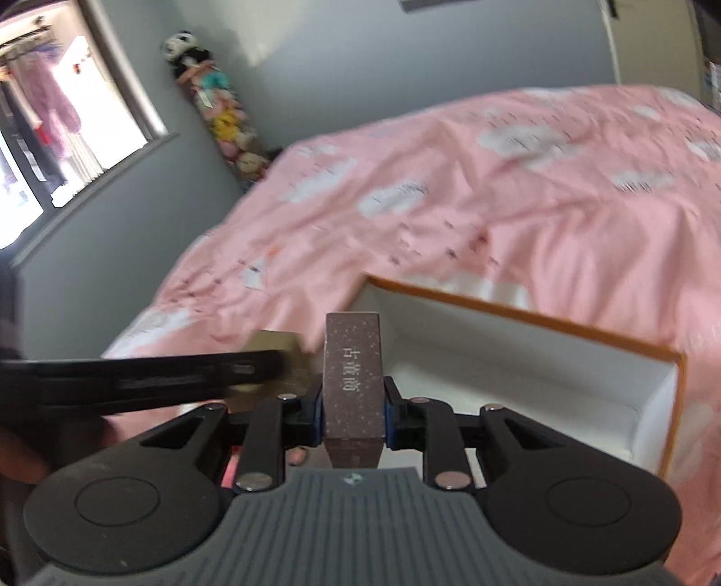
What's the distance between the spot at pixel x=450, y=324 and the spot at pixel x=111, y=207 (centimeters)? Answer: 171.7 cm
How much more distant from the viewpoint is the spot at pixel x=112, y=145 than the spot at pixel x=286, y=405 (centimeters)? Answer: 131.4 cm
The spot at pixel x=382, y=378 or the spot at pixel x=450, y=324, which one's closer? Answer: The spot at pixel x=382, y=378
